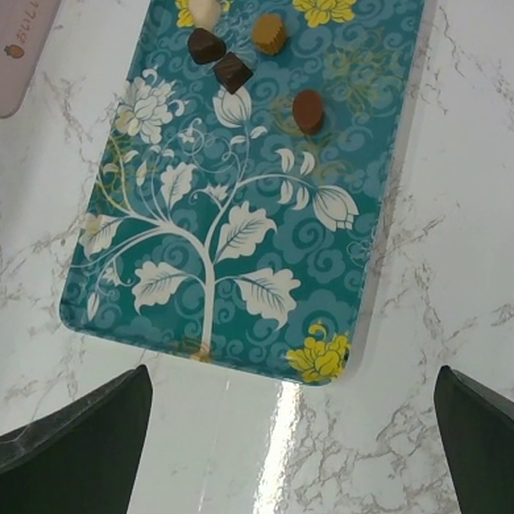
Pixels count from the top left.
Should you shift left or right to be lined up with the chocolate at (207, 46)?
Left.
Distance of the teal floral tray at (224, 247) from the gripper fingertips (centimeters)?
29.3 centimetres.
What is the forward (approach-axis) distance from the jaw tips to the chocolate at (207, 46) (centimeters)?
39.8 centimetres.
